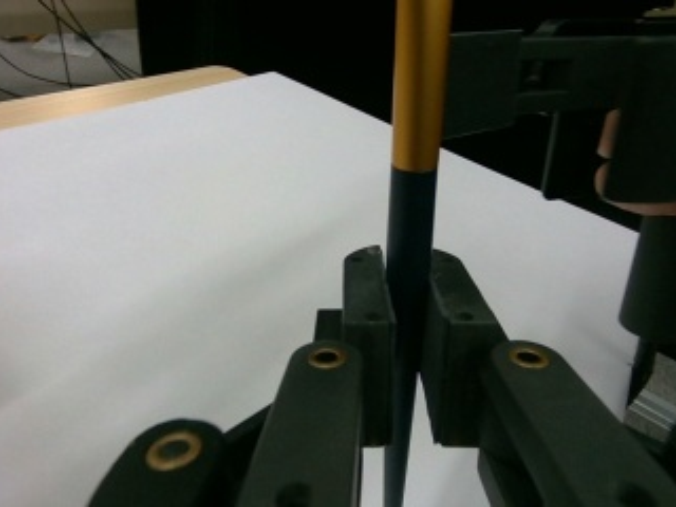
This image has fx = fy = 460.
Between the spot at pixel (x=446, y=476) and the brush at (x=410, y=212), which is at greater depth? the spot at pixel (x=446, y=476)
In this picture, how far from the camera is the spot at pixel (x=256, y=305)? 29.3 cm
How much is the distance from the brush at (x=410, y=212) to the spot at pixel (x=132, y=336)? 21.8 cm
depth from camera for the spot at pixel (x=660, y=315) 19.1 cm
